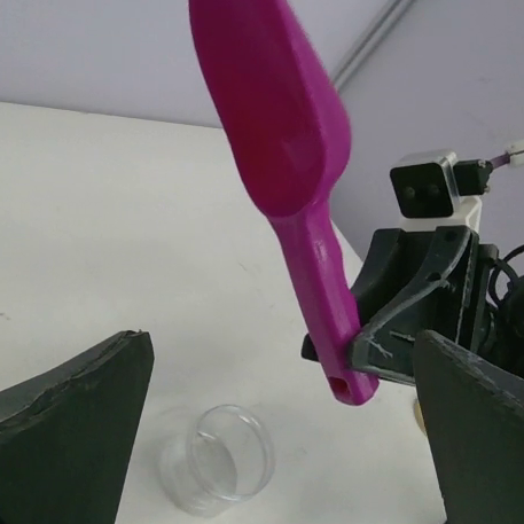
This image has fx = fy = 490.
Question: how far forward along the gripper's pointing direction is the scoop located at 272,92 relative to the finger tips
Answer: around 4.2 inches

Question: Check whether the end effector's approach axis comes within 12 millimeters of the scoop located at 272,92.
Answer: no

